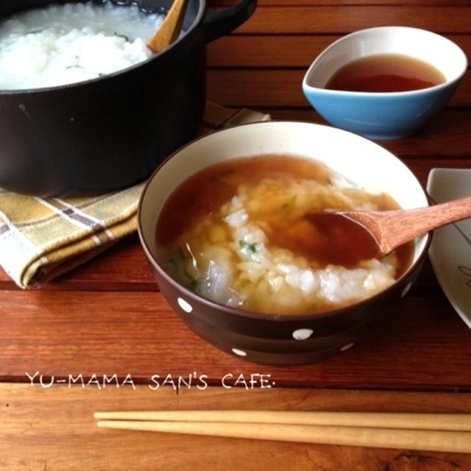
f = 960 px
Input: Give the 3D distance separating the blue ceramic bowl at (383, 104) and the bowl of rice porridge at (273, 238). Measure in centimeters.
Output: Just about 13 cm.
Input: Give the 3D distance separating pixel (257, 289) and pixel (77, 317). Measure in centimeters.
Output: Just about 9 cm.
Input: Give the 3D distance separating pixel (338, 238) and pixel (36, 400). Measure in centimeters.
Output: Just about 15 cm.
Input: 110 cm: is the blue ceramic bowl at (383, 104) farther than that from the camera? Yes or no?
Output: no
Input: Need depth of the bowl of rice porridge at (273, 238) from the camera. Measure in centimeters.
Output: The depth is 43 cm.
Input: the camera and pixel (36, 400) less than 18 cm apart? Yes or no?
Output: no
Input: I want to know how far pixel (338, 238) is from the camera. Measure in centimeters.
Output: That's 43 cm.
